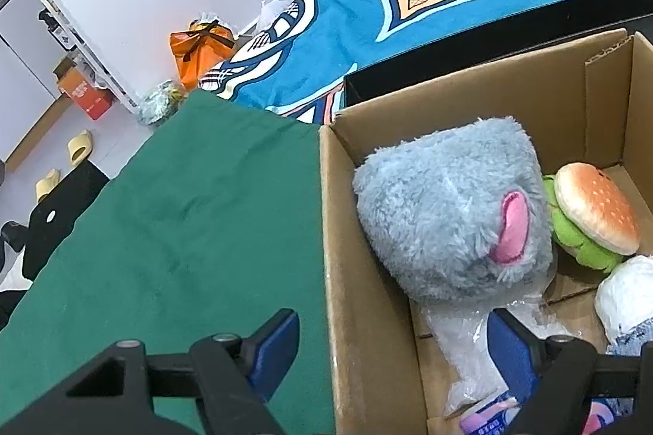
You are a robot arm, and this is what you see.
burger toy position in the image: column 597, row 207
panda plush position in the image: Not in frame
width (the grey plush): 72 mm
